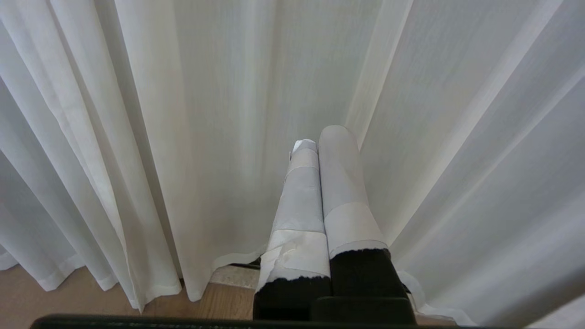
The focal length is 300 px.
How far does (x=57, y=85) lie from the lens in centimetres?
46.2

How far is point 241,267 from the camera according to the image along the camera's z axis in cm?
106.6

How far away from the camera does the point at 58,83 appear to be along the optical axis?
1.513 feet

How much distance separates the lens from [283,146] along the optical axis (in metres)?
0.613

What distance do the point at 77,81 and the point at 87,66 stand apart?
3.2 cm

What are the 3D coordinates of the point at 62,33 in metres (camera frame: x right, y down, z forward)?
(-0.342, -0.196, 0.426)

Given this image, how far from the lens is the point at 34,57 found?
43.5 cm

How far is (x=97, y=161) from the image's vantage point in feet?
1.849

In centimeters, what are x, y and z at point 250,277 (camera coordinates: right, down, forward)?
(-16.5, 40.1, 107.0)

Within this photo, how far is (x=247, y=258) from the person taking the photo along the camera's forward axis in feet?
3.281

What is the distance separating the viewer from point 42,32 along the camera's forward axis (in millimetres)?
416

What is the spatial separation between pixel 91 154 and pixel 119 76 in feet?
0.551

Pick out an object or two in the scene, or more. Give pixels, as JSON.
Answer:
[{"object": "curtains", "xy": [205, 114]}]
